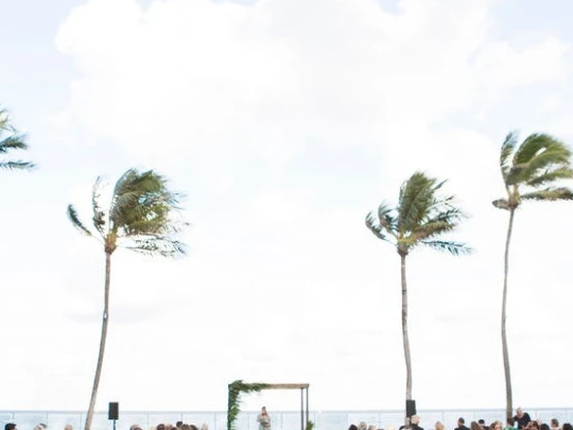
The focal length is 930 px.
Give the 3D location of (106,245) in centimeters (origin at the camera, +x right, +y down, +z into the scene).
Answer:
(-653, 112, 3382)

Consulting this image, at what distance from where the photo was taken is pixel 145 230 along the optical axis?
113ft

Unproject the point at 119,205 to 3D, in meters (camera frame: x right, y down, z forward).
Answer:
(-6.01, -0.34, 33.53)

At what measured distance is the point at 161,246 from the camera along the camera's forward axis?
35003mm

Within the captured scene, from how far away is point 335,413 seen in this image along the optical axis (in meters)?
34.7

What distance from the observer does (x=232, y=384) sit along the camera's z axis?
33.7 meters

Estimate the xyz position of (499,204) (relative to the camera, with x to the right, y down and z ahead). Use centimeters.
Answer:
(780, -38, 3444)

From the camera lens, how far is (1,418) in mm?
32188

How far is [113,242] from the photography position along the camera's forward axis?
1333 inches

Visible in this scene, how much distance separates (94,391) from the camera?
32.9 metres

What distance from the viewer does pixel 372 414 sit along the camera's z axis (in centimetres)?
3414

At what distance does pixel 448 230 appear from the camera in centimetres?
3660
